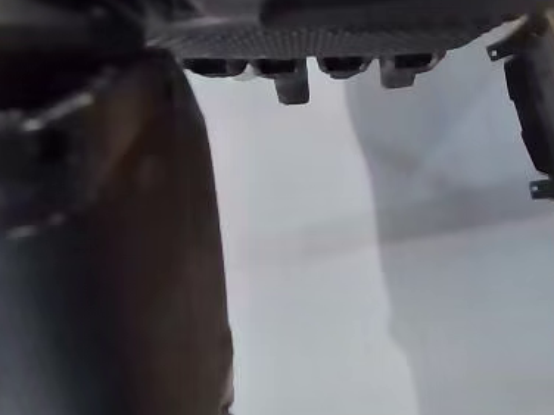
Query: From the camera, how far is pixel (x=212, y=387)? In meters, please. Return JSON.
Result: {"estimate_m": 0.075}
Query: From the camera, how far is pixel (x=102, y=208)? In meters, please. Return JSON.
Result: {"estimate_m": 0.052}
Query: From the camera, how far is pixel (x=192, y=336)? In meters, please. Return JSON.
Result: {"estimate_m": 0.070}
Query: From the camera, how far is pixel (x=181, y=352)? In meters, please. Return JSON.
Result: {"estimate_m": 0.066}
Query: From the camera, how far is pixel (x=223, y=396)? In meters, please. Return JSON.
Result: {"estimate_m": 0.083}
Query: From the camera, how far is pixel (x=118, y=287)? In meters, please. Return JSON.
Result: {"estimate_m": 0.057}
